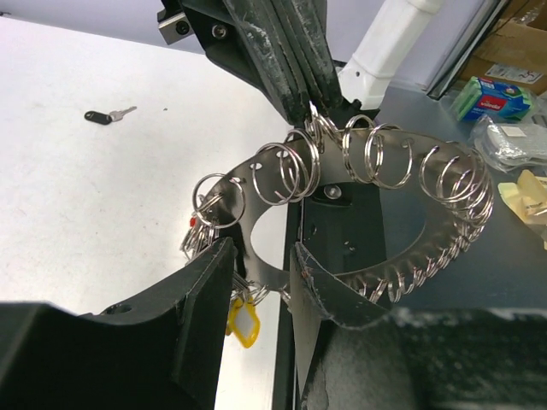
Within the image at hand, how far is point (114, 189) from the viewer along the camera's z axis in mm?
511

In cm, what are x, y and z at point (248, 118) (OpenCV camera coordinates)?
(-4.5, -17.3, 64.1)

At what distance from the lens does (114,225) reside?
48.0 centimetres

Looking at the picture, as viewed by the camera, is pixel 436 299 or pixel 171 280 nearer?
pixel 171 280

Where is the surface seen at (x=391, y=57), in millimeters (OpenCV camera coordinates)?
(160, -202, 446)

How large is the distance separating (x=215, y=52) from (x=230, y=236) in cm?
7.7

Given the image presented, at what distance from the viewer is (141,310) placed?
0.237ft

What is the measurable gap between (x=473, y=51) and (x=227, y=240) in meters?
0.782

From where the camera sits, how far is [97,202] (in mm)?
495

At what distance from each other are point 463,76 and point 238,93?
1.817 feet

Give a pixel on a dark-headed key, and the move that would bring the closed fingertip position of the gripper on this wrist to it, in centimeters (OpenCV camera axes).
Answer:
(110,115), offset (-27.9, -18.1, 43.8)

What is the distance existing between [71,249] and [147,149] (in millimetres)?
202

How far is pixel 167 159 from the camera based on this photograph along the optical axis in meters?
0.558

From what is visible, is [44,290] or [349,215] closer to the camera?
[44,290]

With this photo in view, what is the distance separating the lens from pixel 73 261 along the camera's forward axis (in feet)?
1.452

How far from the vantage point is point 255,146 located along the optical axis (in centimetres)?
60.5

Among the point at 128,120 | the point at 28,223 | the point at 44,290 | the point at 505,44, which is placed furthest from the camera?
the point at 505,44

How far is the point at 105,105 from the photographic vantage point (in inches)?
23.66

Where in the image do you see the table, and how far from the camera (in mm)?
[69, 196], 494 mm

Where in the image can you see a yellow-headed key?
(244, 313)
